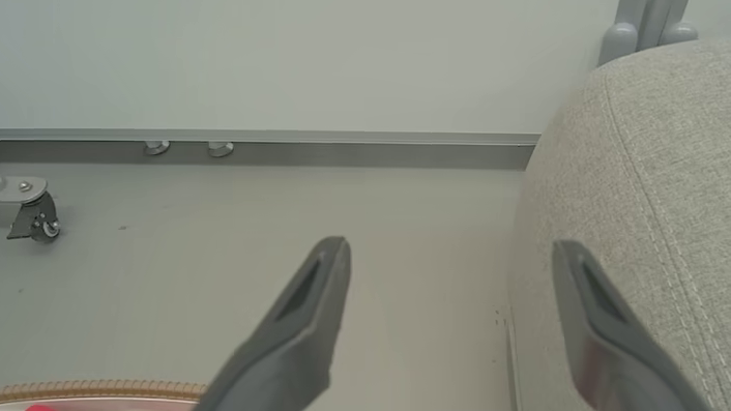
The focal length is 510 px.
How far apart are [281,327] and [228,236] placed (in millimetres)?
633

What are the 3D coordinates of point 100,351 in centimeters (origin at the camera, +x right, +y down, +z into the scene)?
(-28.9, 16.1, 59.0)

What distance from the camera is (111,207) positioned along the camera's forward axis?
2.501 feet

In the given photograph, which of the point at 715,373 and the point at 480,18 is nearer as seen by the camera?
the point at 715,373

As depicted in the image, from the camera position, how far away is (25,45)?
0.681 metres

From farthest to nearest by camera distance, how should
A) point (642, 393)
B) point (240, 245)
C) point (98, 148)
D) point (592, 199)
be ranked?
point (98, 148)
point (240, 245)
point (592, 199)
point (642, 393)

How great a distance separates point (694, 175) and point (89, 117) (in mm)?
760

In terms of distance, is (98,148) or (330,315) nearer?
(330,315)

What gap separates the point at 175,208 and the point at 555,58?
1.795ft

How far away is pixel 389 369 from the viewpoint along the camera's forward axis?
52.9 centimetres

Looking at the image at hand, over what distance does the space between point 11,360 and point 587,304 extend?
684mm

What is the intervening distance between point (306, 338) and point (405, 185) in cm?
65.1

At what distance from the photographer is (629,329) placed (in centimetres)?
7.6

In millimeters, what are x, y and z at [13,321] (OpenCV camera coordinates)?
(-408, 136, 634)

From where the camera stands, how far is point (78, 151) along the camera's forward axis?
875mm

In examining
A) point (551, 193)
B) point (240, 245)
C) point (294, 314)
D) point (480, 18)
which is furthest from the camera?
point (240, 245)

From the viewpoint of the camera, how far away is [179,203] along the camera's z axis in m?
0.753

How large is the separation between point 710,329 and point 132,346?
1.893 ft

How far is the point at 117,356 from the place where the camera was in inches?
22.96

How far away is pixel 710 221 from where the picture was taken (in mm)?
202

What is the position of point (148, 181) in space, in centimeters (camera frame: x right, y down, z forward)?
(-31.9, -3.5, 79.6)

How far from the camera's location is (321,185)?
0.748m
